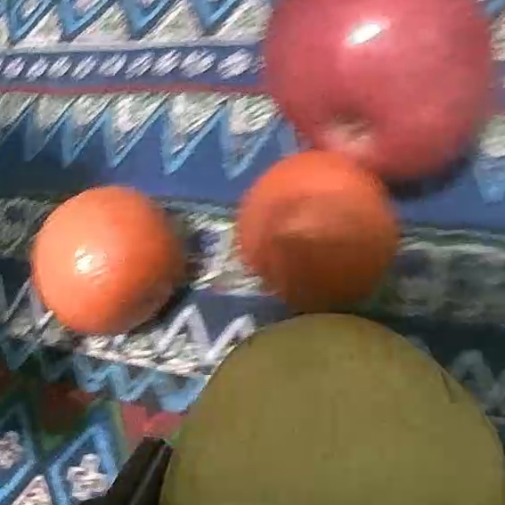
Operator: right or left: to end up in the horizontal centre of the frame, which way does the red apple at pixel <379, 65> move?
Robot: left
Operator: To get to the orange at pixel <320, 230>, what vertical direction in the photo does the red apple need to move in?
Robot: down
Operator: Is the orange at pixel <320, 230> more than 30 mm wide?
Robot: yes
